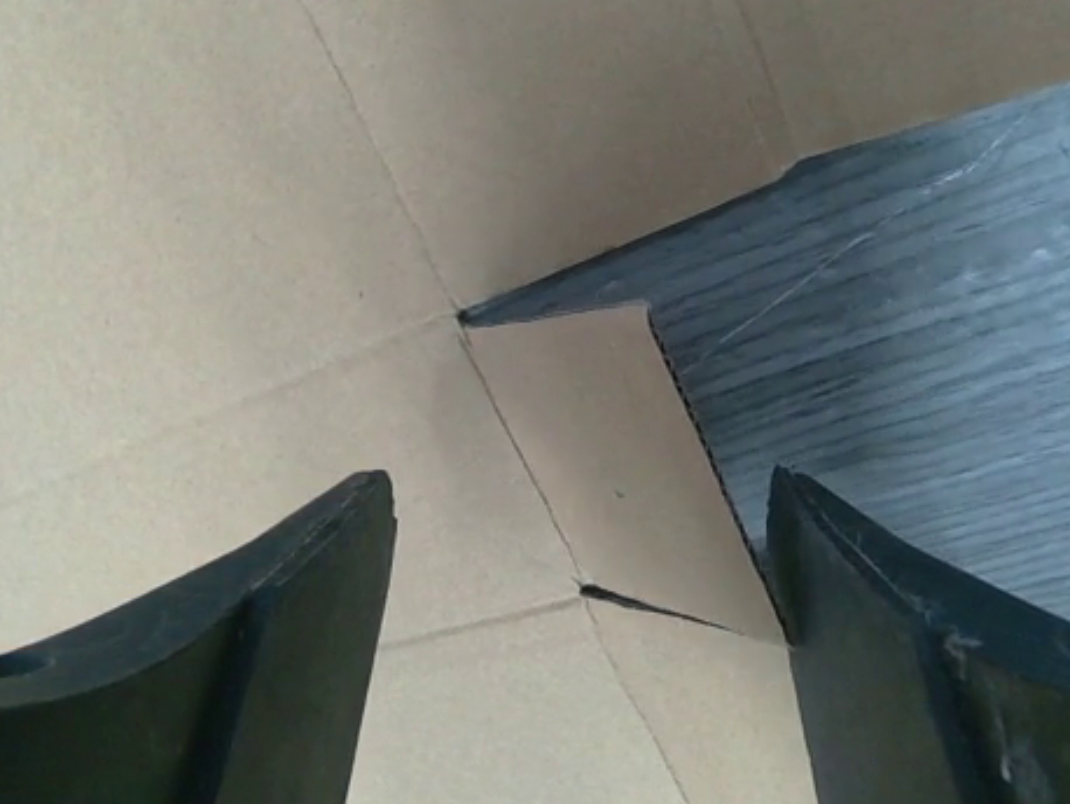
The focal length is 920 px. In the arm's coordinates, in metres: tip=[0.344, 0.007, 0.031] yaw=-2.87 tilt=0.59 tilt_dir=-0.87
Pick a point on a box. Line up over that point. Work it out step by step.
Box: pixel (181, 223)
Where the gripper would land: (602, 439)
Gap right in the image: about -0.082 m
Gap up in the image: about 0.036 m
Image right, in the arm's axes = (cos(yaw), sin(yaw)) = (cos(-2.87), sin(-2.87)) = (-0.963, -0.268)
Image up, in the arm's axes = (-sin(yaw), cos(yaw)) = (0.268, -0.963)
Move = gap right * image right + gap up * image up = -0.082 * (-0.963, -0.268) + 0.036 * (0.268, -0.963) = (0.089, -0.013) m
New position = tip + move = (0.344, 0.007) + (0.089, -0.013) = (0.433, -0.006) m
Distance to move = sqrt(0.089^2 + (-0.013)^2) = 0.090 m
Lined up already (within 0.02 m)? 0.090 >= 0.02, so no
